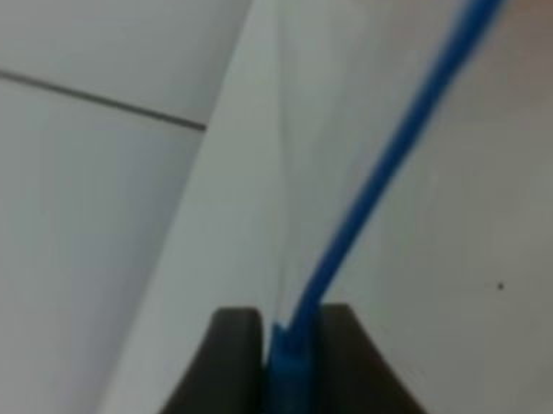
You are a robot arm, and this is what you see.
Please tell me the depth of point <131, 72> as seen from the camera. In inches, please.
around 15.3 in
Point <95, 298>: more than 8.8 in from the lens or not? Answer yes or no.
yes
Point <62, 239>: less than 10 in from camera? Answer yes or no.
no
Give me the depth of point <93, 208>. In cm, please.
around 44.6 cm
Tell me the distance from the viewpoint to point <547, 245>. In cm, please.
around 19.6 cm
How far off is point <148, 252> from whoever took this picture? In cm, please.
around 47.1 cm
